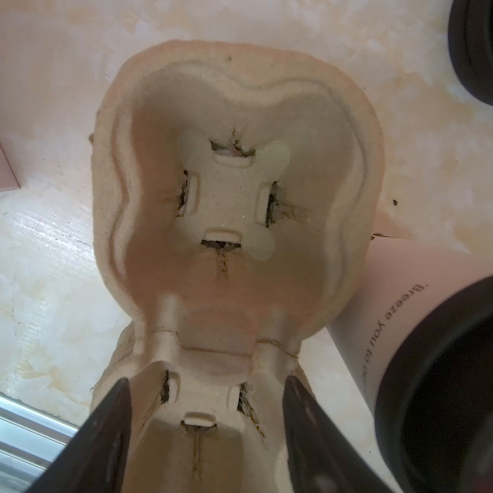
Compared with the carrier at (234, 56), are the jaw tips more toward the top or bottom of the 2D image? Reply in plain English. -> The jaw tips are nearer the bottom of the 2D image than the carrier at (234, 56).
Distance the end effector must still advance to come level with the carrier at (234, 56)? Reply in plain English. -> Moving straight along its axis, the tool tip reaches the level of the carrier at (234, 56) after 4.8 cm.
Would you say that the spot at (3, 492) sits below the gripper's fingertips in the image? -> Yes.
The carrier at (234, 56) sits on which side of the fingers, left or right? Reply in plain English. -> Relative to the gripper, the carrier at (234, 56) is on the right.
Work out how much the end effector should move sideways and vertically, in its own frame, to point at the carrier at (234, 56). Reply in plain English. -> The sideways and vertical offset from the gripper's axis to the carrier at (234, 56) is 1.1 cm right and 9.6 cm up.
